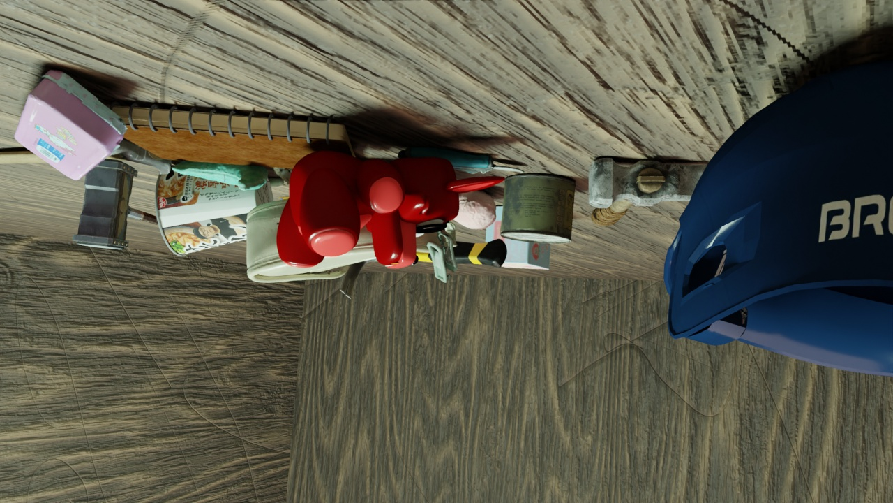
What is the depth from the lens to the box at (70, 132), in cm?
59.8
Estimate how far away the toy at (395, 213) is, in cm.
64.1
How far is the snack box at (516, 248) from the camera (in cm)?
103.6
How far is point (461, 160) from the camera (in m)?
0.70
